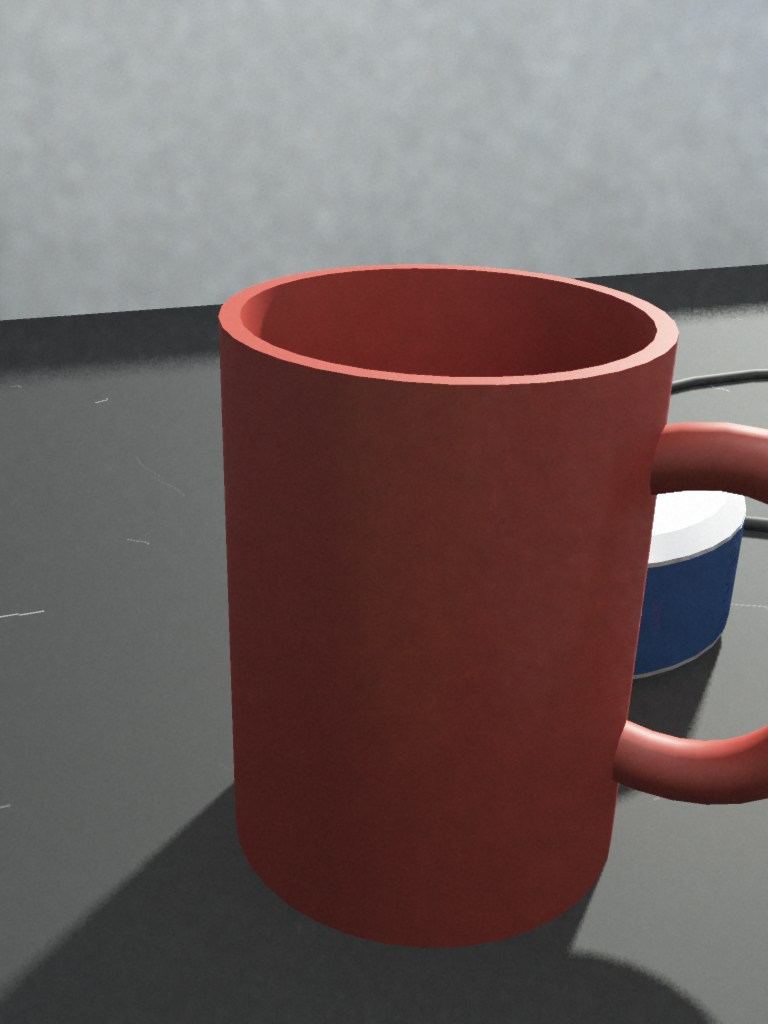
Prompt: Of the point at (351, 555) and the point at (568, 352), which one is farther from the camera?
Response: The point at (568, 352).

Prompt: Of the point at (287, 658) and the point at (748, 535), which one is farther from the camera?
Response: The point at (748, 535).

Prompt: Of the point at (455, 468) and the point at (249, 300), which one is farther from the camera?
Response: The point at (249, 300).

Prompt: How far away from the viewer does the point at (37, 538) sit? A rough figure will do.
Response: 30 cm.

